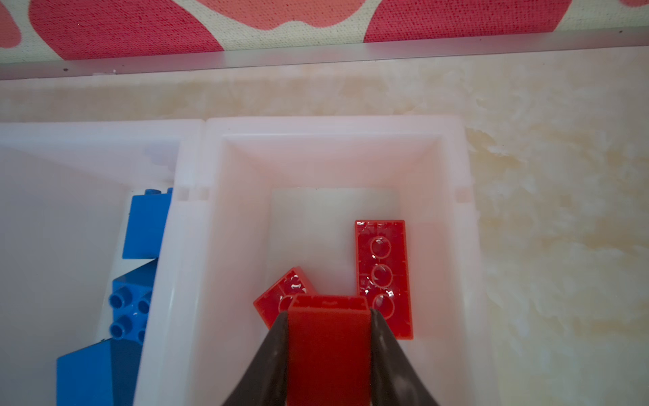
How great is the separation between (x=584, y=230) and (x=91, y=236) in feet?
1.145

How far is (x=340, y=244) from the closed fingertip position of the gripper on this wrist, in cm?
7.6

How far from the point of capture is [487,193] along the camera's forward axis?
0.171 meters

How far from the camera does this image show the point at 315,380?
7.8 cm

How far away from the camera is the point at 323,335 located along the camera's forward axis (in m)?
0.080

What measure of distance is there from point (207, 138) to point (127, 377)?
0.141 meters

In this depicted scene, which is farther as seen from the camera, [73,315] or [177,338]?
[73,315]

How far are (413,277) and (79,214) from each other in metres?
0.221

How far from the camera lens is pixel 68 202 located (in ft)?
0.479

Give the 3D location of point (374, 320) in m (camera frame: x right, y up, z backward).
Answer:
(0.017, -0.044, -0.084)

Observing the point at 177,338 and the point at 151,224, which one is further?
the point at 151,224

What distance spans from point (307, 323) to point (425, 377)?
8.4 centimetres

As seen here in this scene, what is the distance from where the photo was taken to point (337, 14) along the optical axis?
21.3cm

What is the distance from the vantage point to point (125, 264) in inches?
6.84

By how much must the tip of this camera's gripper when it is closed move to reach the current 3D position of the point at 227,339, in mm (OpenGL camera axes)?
(-46, -13, -11)

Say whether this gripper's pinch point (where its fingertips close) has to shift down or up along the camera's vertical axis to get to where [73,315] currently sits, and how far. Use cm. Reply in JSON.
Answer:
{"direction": "down", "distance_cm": 2.4}

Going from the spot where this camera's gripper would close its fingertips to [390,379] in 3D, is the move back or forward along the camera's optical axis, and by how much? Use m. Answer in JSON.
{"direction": "back", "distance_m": 0.032}

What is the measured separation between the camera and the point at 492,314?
0.500 ft

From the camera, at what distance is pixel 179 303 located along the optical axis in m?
0.090

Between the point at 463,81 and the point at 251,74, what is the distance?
0.617 ft

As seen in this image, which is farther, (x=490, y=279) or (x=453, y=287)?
(x=490, y=279)

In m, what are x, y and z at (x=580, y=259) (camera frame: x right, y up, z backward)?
(0.174, -0.043, -0.156)

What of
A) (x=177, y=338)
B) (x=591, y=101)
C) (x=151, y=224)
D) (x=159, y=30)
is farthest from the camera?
(x=159, y=30)

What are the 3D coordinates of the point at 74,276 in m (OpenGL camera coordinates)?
(-0.166, -0.051, -0.149)

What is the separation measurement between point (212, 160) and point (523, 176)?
0.698ft

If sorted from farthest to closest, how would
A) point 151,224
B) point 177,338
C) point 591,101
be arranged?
point 591,101, point 151,224, point 177,338

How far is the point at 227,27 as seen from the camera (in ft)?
0.735
